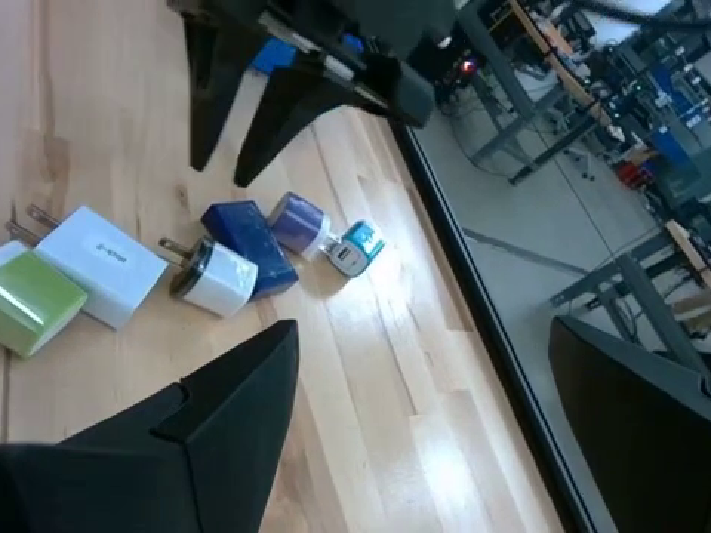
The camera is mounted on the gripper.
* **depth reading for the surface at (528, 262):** 3.1 meters
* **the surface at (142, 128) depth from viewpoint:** 0.3 meters
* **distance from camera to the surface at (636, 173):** 4.6 meters
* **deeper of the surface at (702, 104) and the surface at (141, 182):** the surface at (702, 104)
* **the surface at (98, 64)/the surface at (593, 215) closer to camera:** the surface at (98, 64)
